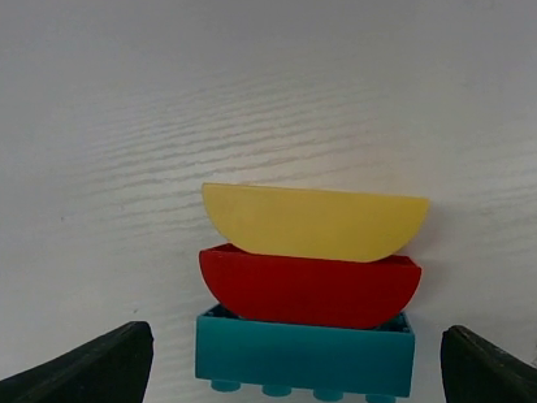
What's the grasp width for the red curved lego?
19 mm
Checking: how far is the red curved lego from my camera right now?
144 mm
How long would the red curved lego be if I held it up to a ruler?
59 mm
